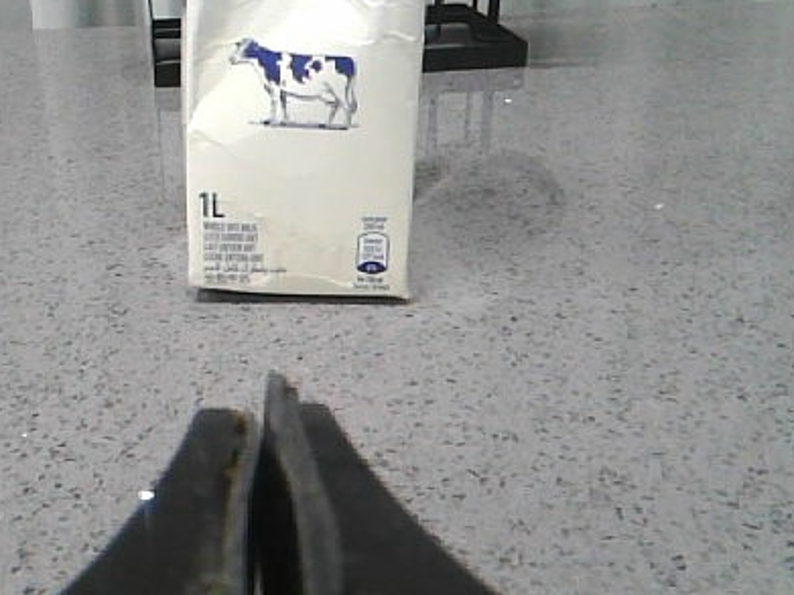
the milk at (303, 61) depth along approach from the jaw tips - 8in
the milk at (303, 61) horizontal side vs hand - Right
